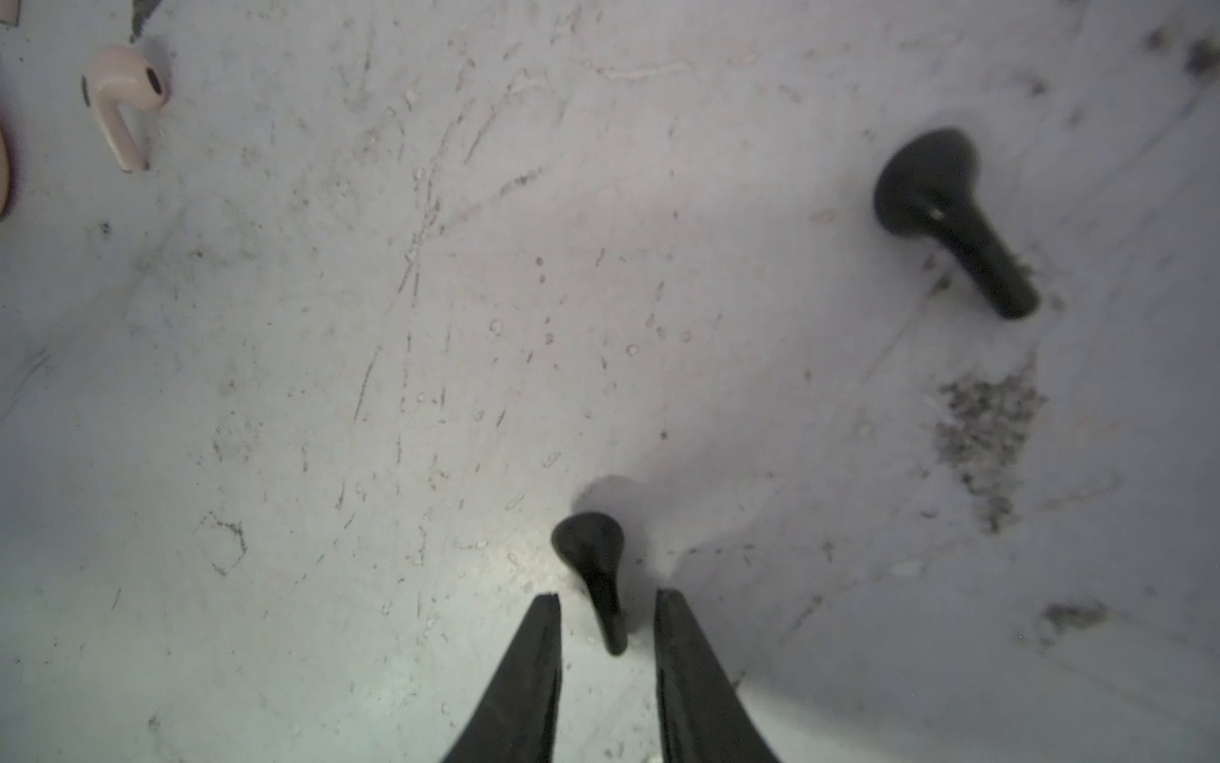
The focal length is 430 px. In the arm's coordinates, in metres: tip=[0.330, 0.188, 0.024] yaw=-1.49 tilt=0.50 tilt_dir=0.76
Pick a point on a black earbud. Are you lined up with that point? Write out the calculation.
Black earbud: at (592, 543)
Spot straight below the gripper: (608, 609)
Gap right in the picture ≈ -0.004 m
Gap up in the picture ≈ 0.014 m
Picture right, in the arm's axes = (cos(yaw), sin(yaw)) = (cos(-1.49), sin(-1.49)) = (0.081, -0.997)
Picture up, in the arm's axes = (-sin(yaw), cos(yaw)) = (0.997, 0.081)
Move = gap right × picture right + gap up × picture up = -0.004 × (0.081, -0.997) + 0.014 × (0.997, 0.081) = (0.014, 0.005) m
New position = tip + move = (0.330, 0.188) + (0.014, 0.005) = (0.344, 0.193) m
Distance to move = √(0.014² + 0.005²) = 0.015 m
Lined up (within 0.02 m)? 0.015 < 0.02, so yes
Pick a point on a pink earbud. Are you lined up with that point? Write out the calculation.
Pink earbud: at (123, 86)
Spot straight below the gripper: (608, 609)
Gap right in the picture ≈ -0.147 m
Gap up in the picture ≈ 0.124 m
Picture right, in the arm's axes = (cos(yaw), sin(yaw)) = (cos(-1.49), sin(-1.49)) = (0.081, -0.997)
Picture up, in the arm's axes = (-sin(yaw), cos(yaw)) = (0.997, 0.081)
Move = gap right × picture right + gap up × picture up = -0.147 × (0.081, -0.997) + 0.124 × (0.997, 0.081) = (0.112, 0.157) m
New position = tip + move = (0.330, 0.188) + (0.112, 0.157) = (0.442, 0.345) m
Distance to move = √(0.112² + 0.157²) = 0.193 m
Lined up (within 0.02 m)? 0.193 ≥ 0.02, so no
